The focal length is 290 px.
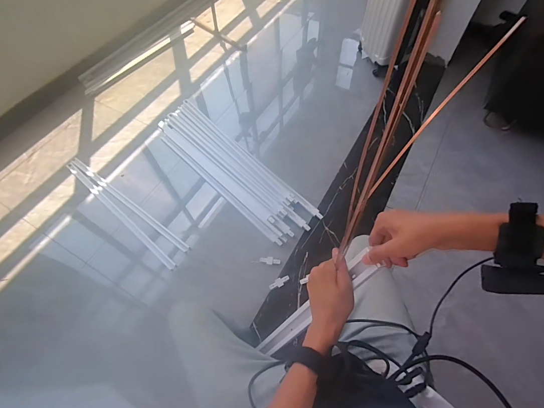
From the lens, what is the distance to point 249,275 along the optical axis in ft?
4.016

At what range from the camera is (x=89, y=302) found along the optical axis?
4.674 ft

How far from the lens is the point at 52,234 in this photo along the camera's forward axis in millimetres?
1366

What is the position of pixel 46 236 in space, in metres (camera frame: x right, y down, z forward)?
(-1.102, 0.159, 1.399)

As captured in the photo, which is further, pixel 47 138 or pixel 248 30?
pixel 248 30

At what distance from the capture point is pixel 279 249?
1.257m

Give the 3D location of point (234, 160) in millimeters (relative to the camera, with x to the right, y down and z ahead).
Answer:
(-199, -232, 1535)

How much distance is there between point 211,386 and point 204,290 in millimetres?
700

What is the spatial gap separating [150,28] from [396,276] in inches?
92.36

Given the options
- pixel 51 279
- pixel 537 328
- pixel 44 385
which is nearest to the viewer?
pixel 537 328

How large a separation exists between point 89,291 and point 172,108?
1147 millimetres

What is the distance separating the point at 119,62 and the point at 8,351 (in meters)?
1.834

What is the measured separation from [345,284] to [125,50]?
2343 millimetres

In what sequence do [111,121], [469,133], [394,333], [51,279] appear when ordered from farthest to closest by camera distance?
[111,121] > [469,133] > [51,279] > [394,333]

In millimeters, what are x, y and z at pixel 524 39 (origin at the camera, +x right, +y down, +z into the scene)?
(1110, -720, 1253)

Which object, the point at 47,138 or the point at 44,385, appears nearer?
the point at 44,385

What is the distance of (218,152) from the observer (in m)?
1.576

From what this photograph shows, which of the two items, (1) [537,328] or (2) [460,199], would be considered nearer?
(1) [537,328]

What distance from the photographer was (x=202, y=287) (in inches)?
47.60

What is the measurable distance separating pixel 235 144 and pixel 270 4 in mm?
1599

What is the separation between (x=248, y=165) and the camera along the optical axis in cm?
149.3

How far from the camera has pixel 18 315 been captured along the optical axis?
49.37 inches

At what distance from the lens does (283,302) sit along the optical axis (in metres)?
1.154
